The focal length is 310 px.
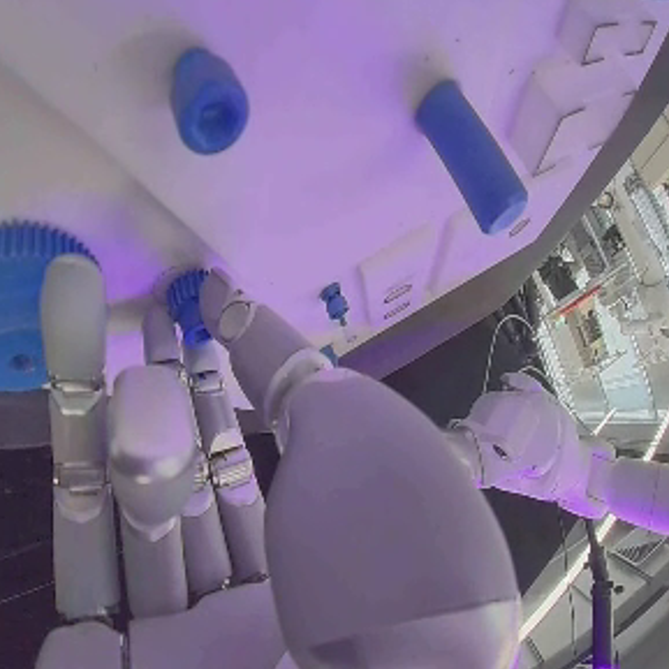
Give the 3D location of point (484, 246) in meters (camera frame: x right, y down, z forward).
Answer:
(0.129, -0.063, 0.255)

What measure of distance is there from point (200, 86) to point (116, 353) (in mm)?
127

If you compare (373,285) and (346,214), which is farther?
(373,285)

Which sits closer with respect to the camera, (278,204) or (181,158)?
(181,158)

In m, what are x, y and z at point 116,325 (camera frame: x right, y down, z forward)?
(-0.095, -0.006, 0.117)

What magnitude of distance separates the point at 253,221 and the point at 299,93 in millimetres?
40

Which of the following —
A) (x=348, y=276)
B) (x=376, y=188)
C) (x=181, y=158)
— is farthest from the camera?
(x=348, y=276)

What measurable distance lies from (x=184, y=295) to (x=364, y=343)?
0.268m

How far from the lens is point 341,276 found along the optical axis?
0.195m

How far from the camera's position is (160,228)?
9.3 cm

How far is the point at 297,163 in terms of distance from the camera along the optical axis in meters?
0.089

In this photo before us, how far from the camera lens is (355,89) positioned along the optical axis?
2.99 inches

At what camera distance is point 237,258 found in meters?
0.113

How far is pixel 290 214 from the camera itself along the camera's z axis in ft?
0.361

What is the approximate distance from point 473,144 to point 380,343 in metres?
0.322

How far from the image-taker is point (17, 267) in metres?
0.056

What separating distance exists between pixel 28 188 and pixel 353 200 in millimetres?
108

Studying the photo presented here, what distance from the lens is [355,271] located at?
19.9 cm

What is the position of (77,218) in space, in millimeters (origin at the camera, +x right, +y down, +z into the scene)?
(-72, -30, 69)

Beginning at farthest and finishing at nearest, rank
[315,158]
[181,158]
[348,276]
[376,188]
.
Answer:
1. [348,276]
2. [376,188]
3. [315,158]
4. [181,158]

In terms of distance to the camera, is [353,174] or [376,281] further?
[376,281]

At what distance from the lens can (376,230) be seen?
158 mm

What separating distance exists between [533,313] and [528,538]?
100.0 centimetres
